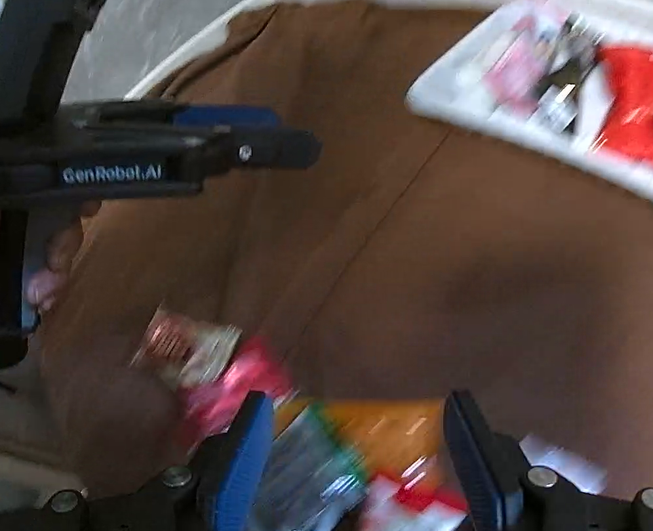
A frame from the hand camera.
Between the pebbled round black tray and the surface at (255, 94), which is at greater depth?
No pebbled round black tray in view, so I can't say.

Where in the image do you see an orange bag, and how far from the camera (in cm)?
(395, 426), 18.1 centimetres

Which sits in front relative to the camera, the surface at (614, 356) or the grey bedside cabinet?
I don't see a grey bedside cabinet.

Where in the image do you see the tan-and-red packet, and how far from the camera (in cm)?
(189, 348), 25.4 centimetres

